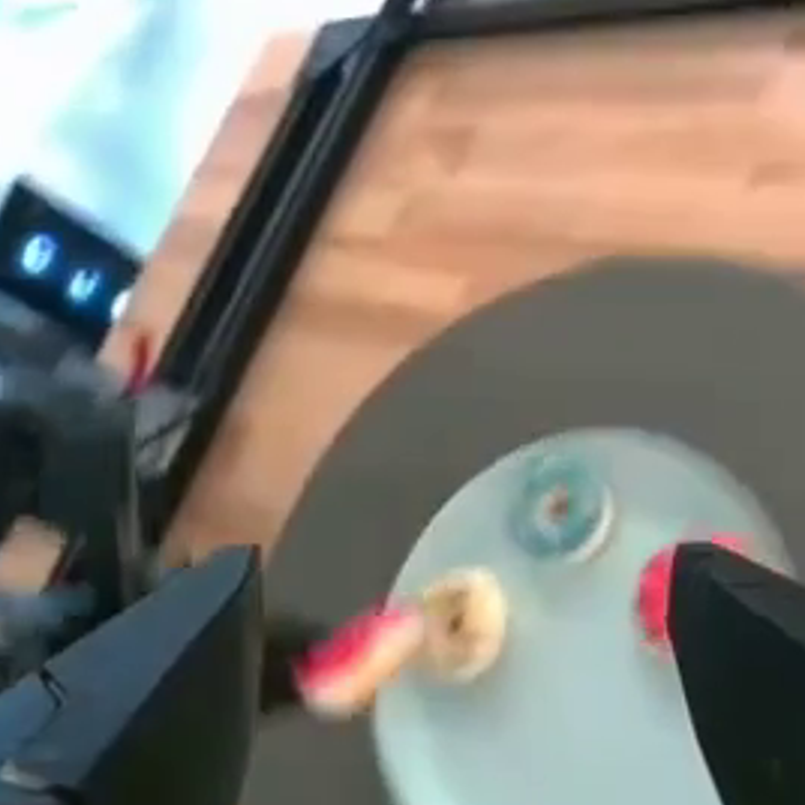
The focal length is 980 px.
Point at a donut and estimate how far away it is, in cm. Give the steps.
Position in the image: (464, 602)
Opposite edges: (464, 572), (464, 680)
Size in the image = 680 − 572 = 108 px
Physical size ≈ 4.7 cm
Depth = focal length × physical size ÷ size in the image = 980 × 4.7 ÷ 108 = 42.6 cm
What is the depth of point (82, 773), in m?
0.059
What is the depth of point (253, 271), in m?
0.639
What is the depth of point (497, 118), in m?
0.576
